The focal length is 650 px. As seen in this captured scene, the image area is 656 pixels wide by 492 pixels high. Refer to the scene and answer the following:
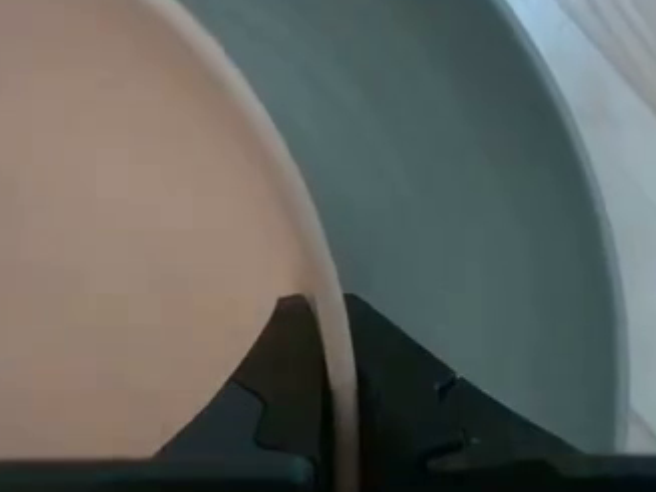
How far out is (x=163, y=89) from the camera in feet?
0.333

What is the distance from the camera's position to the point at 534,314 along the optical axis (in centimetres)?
13.9

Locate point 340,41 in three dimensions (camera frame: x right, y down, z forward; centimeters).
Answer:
(0.2, -4.5, 14.2)

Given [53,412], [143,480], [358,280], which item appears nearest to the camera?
[143,480]

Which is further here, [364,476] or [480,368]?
[480,368]

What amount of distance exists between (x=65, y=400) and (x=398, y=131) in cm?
8.9

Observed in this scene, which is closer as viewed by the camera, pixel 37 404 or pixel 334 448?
pixel 334 448

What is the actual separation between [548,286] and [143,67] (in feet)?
0.297

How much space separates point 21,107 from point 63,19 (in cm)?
2.0

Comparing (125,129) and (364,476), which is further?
(125,129)

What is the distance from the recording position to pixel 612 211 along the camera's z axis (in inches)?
5.95

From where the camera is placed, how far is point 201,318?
4.58 inches

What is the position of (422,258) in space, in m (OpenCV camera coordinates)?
(0.020, 0.002, 0.145)

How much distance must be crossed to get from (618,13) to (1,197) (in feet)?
0.441

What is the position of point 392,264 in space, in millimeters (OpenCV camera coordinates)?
(14, 4, 147)

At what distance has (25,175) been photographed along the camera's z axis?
0.374 ft

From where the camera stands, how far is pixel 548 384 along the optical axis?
0.453 feet

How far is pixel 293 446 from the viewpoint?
2.43 inches

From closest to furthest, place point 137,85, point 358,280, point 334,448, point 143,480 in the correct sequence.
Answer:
point 143,480, point 334,448, point 137,85, point 358,280

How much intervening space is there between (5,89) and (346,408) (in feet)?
0.257

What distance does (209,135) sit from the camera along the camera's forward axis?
0.103m

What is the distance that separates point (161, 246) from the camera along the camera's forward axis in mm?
115

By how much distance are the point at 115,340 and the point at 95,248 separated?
1.8 centimetres
